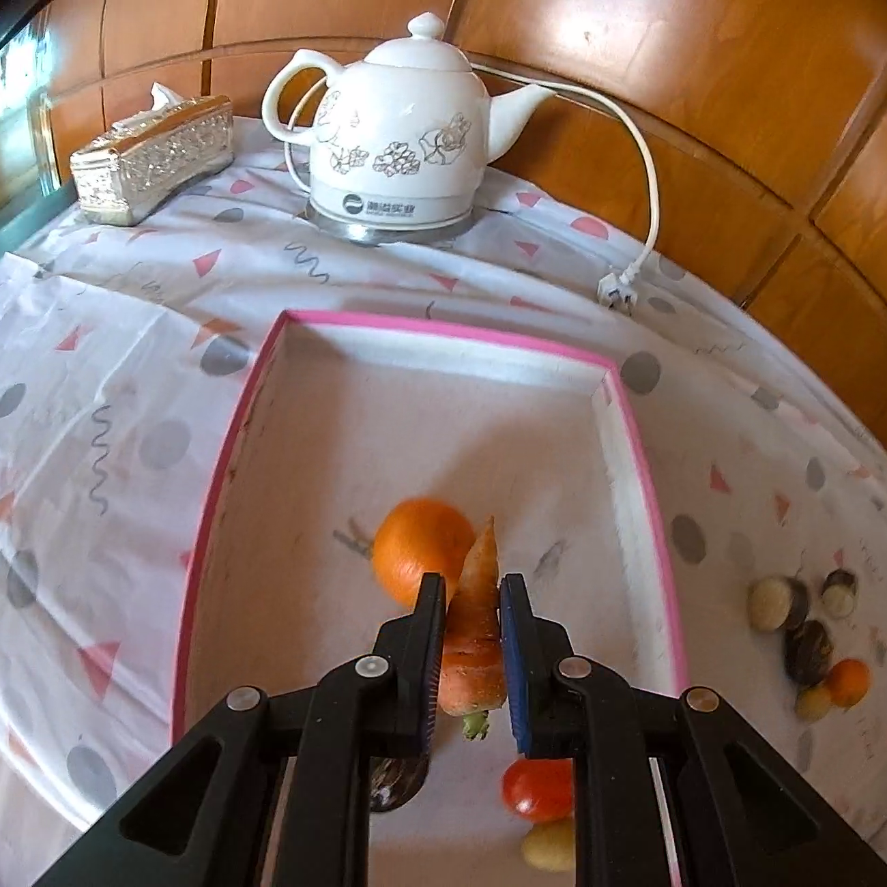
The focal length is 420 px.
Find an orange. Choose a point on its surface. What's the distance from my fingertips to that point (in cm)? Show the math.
Where the fingertips would meet: pixel (468, 584), depth ≈ 13.1 cm
Orange: pixel (422, 537), depth ≈ 14.1 cm
Ahead = object depth - fingertip depth = 14.1 - 13.1 = 1.0 cm
Right of the fingertips ≈ -1.6 cm
Down from the fingertips ≈ -1.4 cm
Total distance = sqrt(ahead^2 + right^2 + down^2) = sqrt(1.0^2 + (-1.6)^2 + (-1.4)^2) = 2.3 cm
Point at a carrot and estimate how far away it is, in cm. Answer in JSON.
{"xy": [471, 681], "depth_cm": 9.7}
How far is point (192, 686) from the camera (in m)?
0.109
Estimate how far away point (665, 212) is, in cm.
32.4
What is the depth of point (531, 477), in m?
0.207
